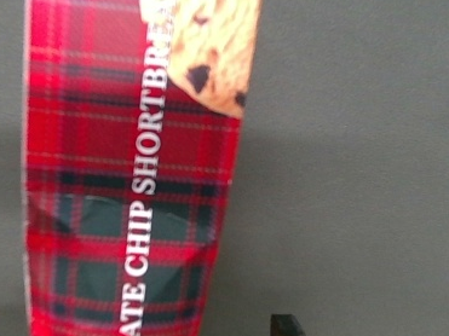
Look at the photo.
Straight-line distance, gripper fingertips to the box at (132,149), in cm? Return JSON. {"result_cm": 9.0}
